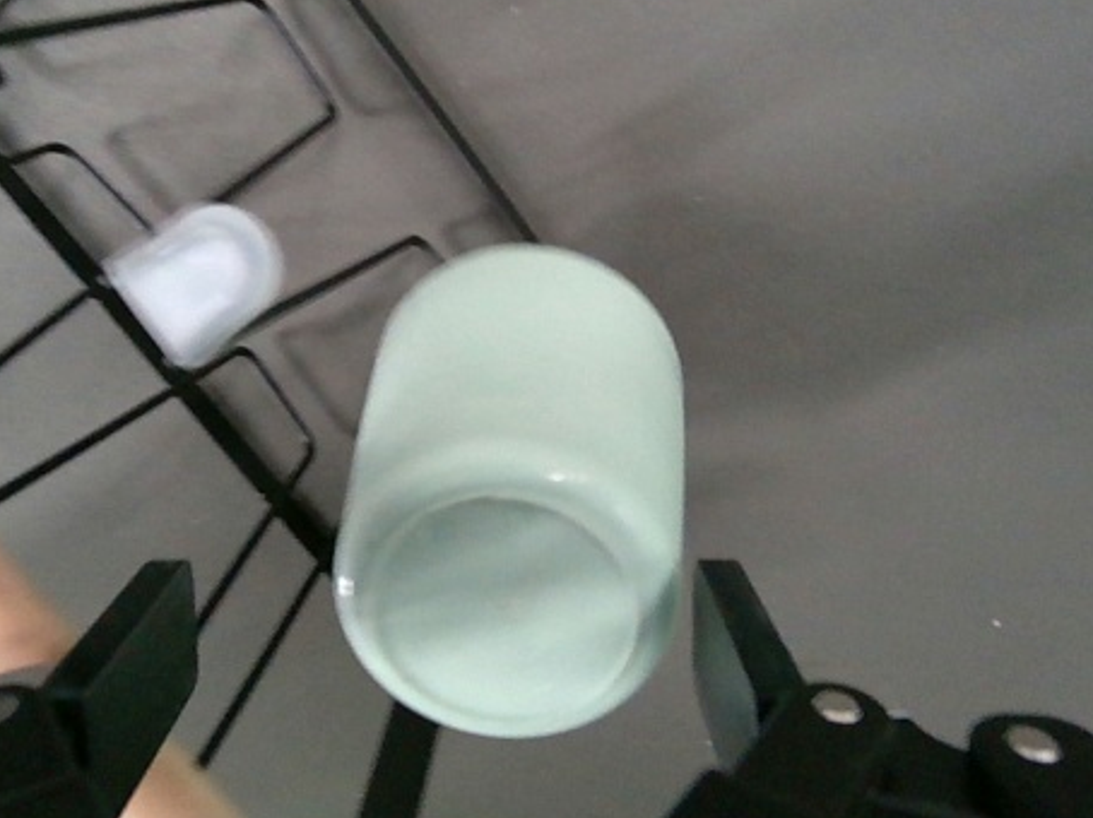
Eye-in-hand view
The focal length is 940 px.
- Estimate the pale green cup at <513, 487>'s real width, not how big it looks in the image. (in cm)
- 5.8 cm
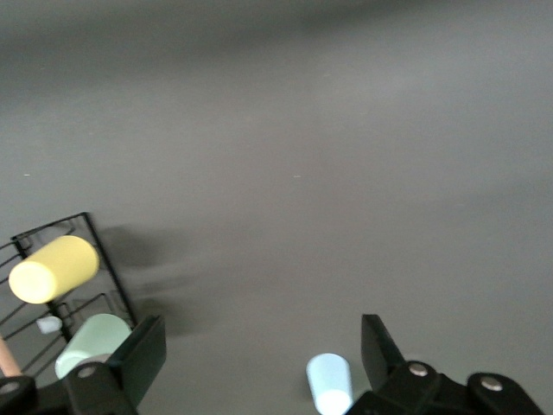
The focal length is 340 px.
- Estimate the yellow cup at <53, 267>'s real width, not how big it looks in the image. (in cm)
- 6.8 cm
